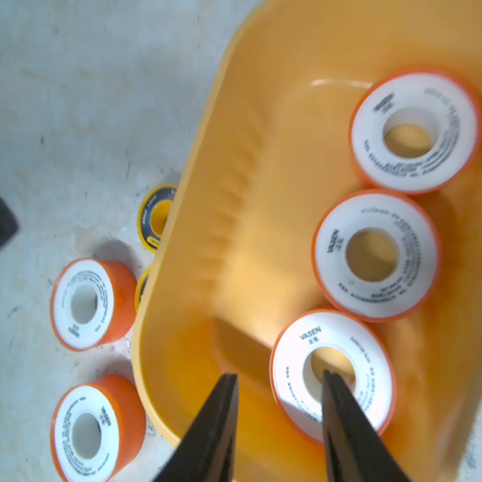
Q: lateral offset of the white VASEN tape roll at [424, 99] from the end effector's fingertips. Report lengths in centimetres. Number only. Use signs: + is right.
8.8
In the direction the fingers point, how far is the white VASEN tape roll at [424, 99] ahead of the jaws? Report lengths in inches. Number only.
4.3
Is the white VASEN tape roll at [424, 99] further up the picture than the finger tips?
yes
